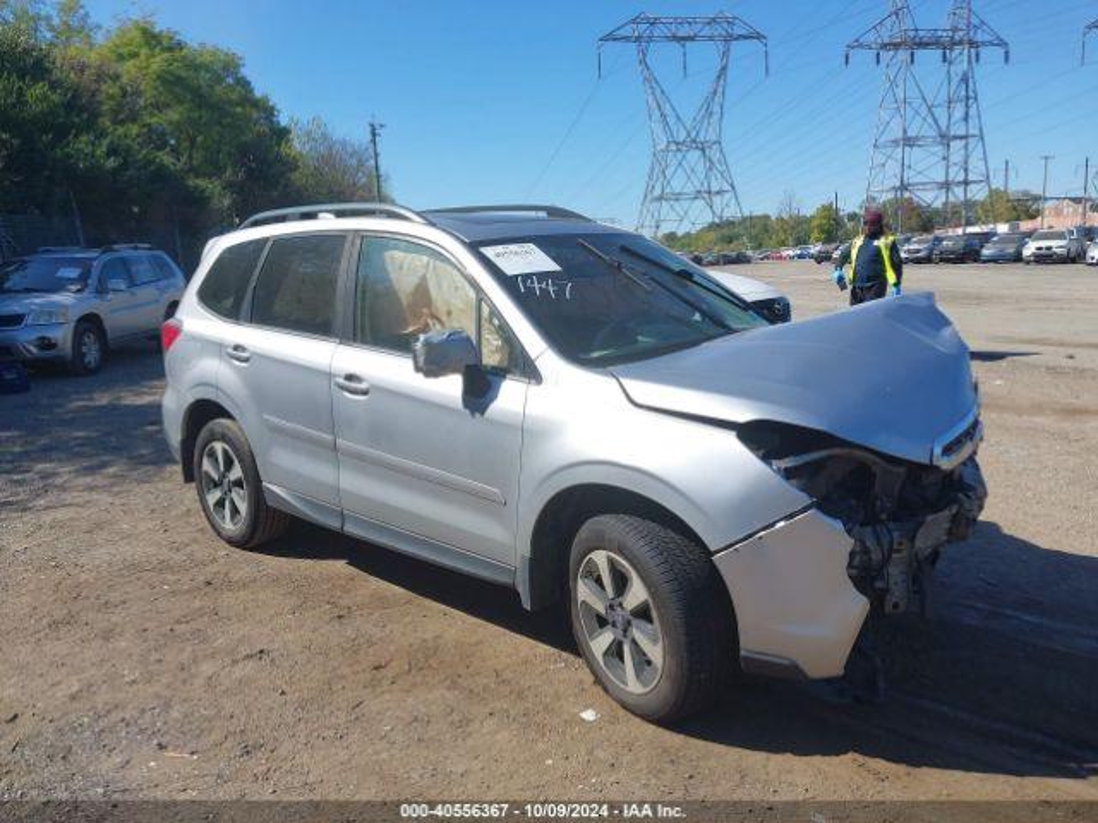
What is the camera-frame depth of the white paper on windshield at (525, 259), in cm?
430.5
